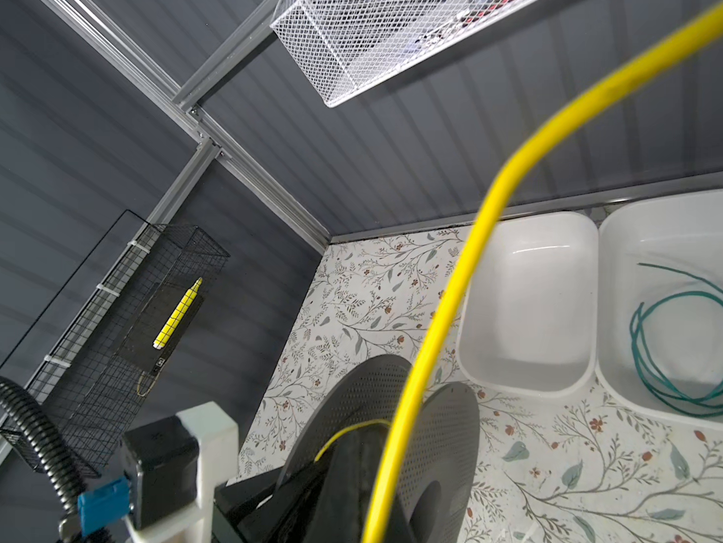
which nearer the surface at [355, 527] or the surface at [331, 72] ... The surface at [355, 527]
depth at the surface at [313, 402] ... 66.9 centimetres
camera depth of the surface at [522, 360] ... 46.4 centimetres
